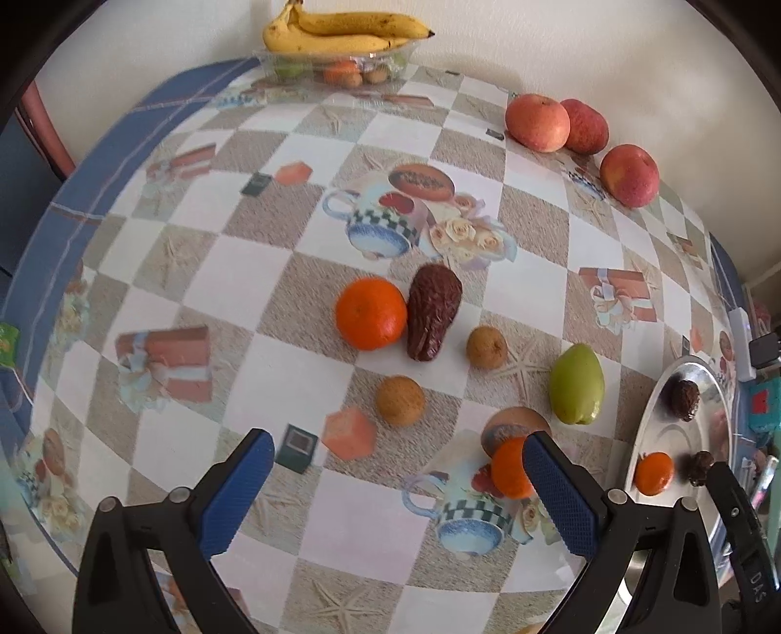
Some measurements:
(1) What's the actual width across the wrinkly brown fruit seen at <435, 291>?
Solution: Looks like 2.6 cm.
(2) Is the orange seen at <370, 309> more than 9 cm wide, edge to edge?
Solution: No
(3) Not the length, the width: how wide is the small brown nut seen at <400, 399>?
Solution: Around 2.6 cm across.
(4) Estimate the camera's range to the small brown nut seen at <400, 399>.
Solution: Around 15.1 cm.
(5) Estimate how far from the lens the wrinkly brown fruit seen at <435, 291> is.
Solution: I'd estimate 15.8 cm.
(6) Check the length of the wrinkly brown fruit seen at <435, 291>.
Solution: It comes to about 5.5 cm.
